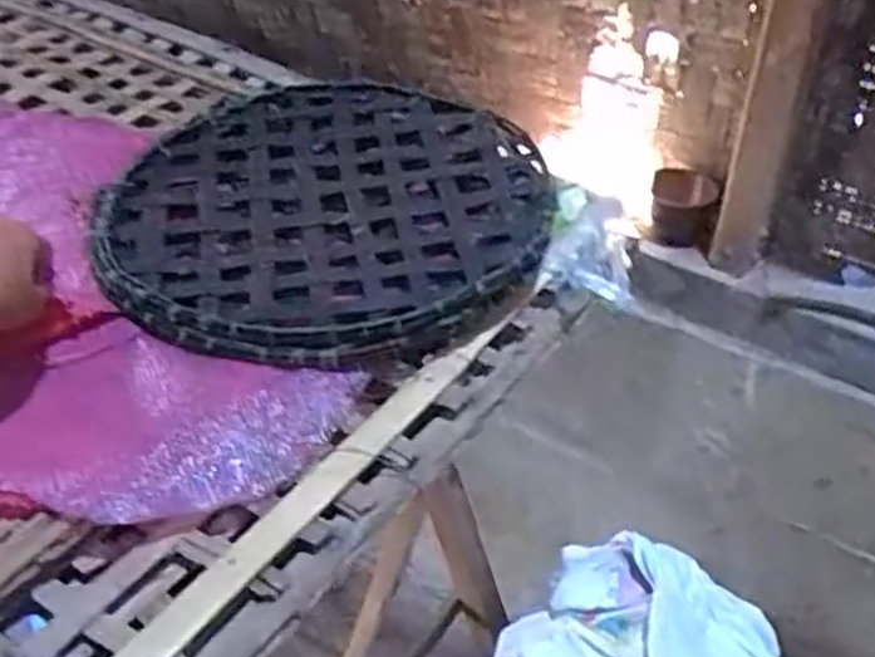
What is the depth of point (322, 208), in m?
0.75
